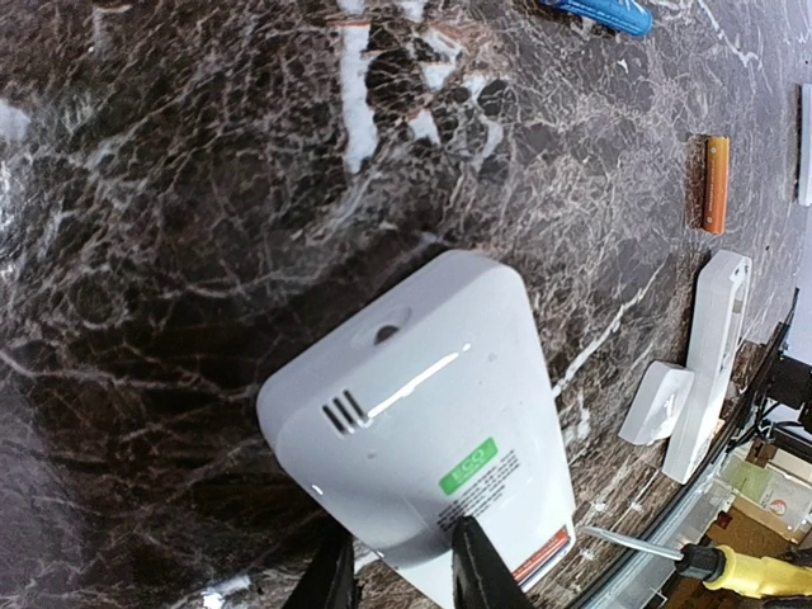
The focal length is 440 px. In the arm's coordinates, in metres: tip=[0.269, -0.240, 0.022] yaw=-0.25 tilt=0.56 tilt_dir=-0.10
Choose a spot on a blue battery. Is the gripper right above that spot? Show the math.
Blue battery: at (624, 15)
Spot straight below the gripper: (405, 536)
Offset right in the image ~ 0.068 m
Offset up in the image ~ 0.123 m
Image right, in the arm's axes = (cos(yaw), sin(yaw)) = (cos(-0.25), sin(-0.25)) = (0.969, -0.247)
Image up, in the arm's axes = (-sin(yaw), cos(yaw)) = (0.247, 0.969)
Move = offset right * image right + offset up * image up = 0.068 * (0.969, -0.247) + 0.123 * (0.247, 0.969) = (0.096, 0.102) m
Goal = tip + move = (0.269, -0.240) + (0.096, 0.102) = (0.365, -0.138) m
Length of the move = sqrt(0.096**2 + 0.102**2) = 0.140 m
Lined up (within 0.02 m)? 0.140 >= 0.02, so no
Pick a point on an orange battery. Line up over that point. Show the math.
Orange battery: at (717, 178)
Spot straight below the gripper: (405, 536)
Offset right in the image ~ 0.160 m
Offset up in the image ~ 0.081 m
Image right, in the arm's axes = (cos(yaw), sin(yaw)) = (cos(-0.25), sin(-0.25)) = (0.969, -0.247)
Image up, in the arm's axes = (-sin(yaw), cos(yaw)) = (0.247, 0.969)
Move = offset right * image right + offset up * image up = 0.160 * (0.969, -0.247) + 0.081 * (0.247, 0.969) = (0.175, 0.039) m
Goal = tip + move = (0.269, -0.240) + (0.175, 0.039) = (0.444, -0.201) m
Length of the move = sqrt(0.175**2 + 0.039**2) = 0.179 m
Already lined up (within 0.02 m)? 0.179 >= 0.02, so no
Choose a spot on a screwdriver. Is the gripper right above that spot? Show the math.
Screwdriver: at (723, 570)
Spot straight below the gripper: (405, 536)
Offset right in the image ~ 0.107 m
Offset up in the image ~ -0.055 m
Image right, in the arm's axes = (cos(yaw), sin(yaw)) = (cos(-0.25), sin(-0.25)) = (0.969, -0.247)
Image up, in the arm's axes = (-sin(yaw), cos(yaw)) = (0.247, 0.969)
Move = offset right * image right + offset up * image up = 0.107 * (0.969, -0.247) + (-0.055) * (0.247, 0.969) = (0.090, -0.080) m
Goal = tip + move = (0.269, -0.240) + (0.090, -0.080) = (0.359, -0.320) m
Length of the move = sqrt(0.090**2 + (-0.080)**2) = 0.120 m
Lined up (within 0.02 m)? 0.120 >= 0.02, so no
